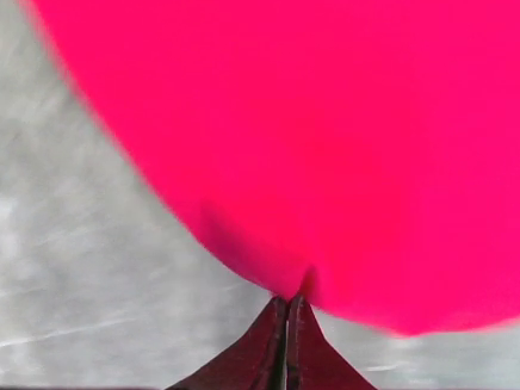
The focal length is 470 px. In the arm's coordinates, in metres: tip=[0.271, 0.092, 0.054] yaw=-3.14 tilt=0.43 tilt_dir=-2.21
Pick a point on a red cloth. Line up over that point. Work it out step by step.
Red cloth: pixel (443, 141)
Going straight down, the gripper lands at: (265, 246)
Error right in the image ≈ 0.071 m
Error up in the image ≈ 0.036 m
Image right, in the arm's axes = (cos(yaw), sin(yaw)) = (cos(-3.14), sin(-3.14)) = (-1.000, -0.002)
Image up, in the arm's axes = (-sin(yaw), cos(yaw)) = (0.002, -1.000)
Move = error right × image right + error up × image up = 0.071 × (-1.000, -0.002) + 0.036 × (0.002, -1.000) = (-0.071, -0.036) m
New position = tip + move = (0.271, 0.092) + (-0.071, -0.036) = (0.200, 0.056) m
Length of the move = √((-0.071)² + (-0.036)²) = 0.080 m
Lined up before the move (within 0.02 m)? 0.080 ≥ 0.02, so no
